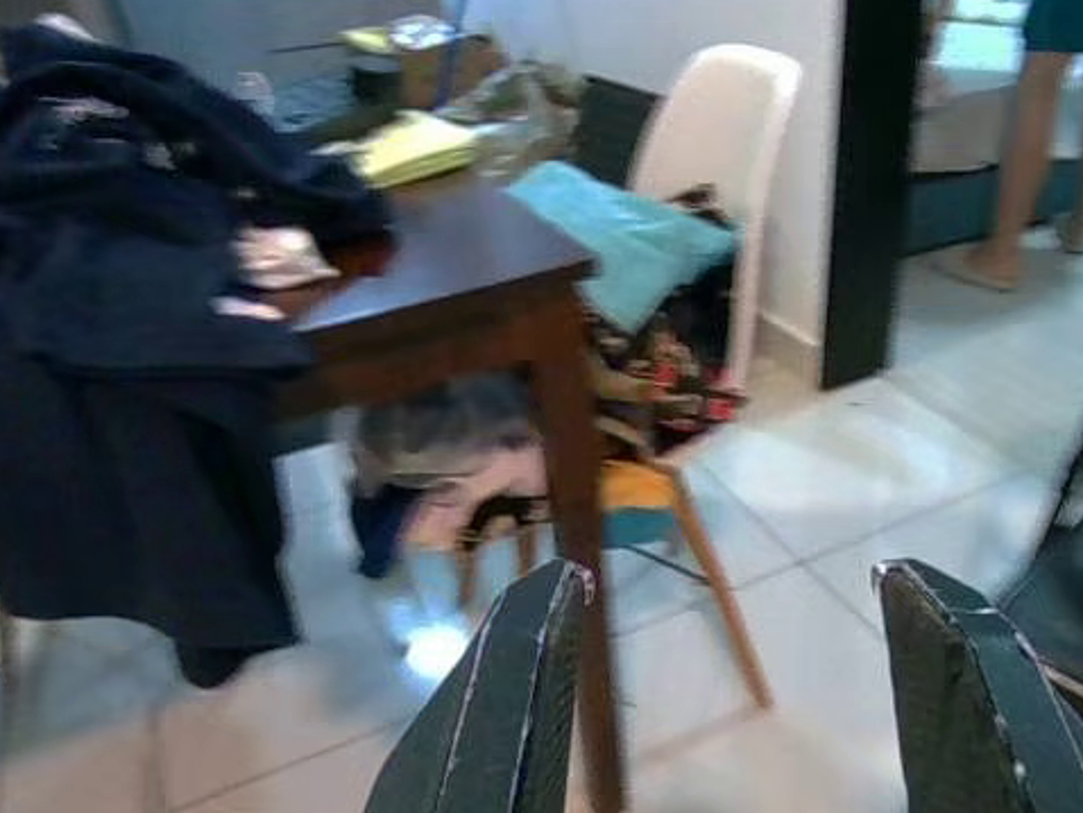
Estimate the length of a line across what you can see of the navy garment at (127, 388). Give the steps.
Actual span ≈ 39.9 cm
Endpoints: (78, 614), (195, 83)
Apparent span = √((195 − 78)² + (614 − 83)²) = 544 px
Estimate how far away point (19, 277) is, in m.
0.557
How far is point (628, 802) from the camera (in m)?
1.181
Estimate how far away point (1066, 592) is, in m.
0.880
